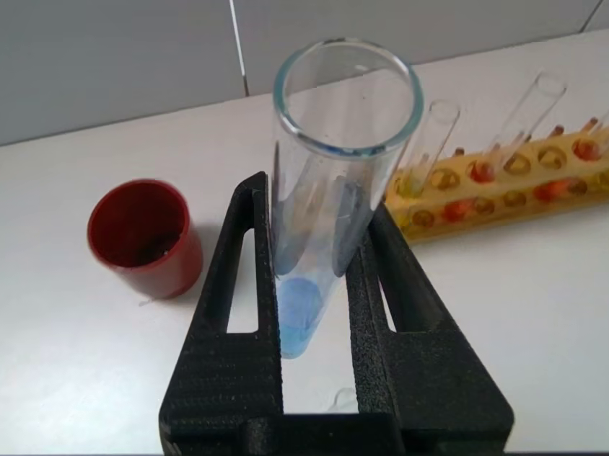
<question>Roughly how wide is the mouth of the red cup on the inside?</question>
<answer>Roughly 7.6 cm.</answer>
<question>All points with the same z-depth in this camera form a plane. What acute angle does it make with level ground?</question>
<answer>Roughly 26°.</answer>
